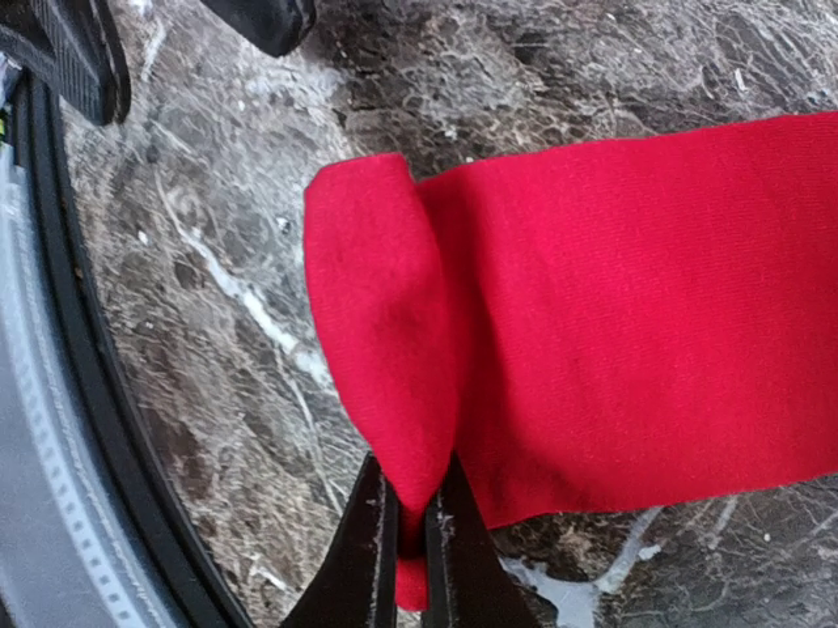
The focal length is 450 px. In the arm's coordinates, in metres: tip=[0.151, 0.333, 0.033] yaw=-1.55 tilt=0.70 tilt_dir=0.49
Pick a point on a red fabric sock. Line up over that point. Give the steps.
Red fabric sock: at (600, 319)
Where the gripper would land: (412, 474)
Error right in the picture ≈ 0.034 m
Error up in the picture ≈ 0.028 m
Picture right, in the arm's axes = (cos(yaw), sin(yaw)) = (cos(-1.55), sin(-1.55)) = (0.021, -1.000)
Picture up, in the arm's axes = (-sin(yaw), cos(yaw)) = (1.000, 0.021)
Move = error right × picture right + error up × picture up = 0.034 × (0.021, -1.000) + 0.028 × (1.000, 0.021) = (0.029, -0.033) m
Goal = tip + move = (0.151, 0.333) + (0.029, -0.033) = (0.180, 0.300) m
Length of the move = √(0.029² + (-0.033)²) = 0.044 m
Lined up to begin with (within 0.02 m)? 0.044 ≥ 0.02, so no
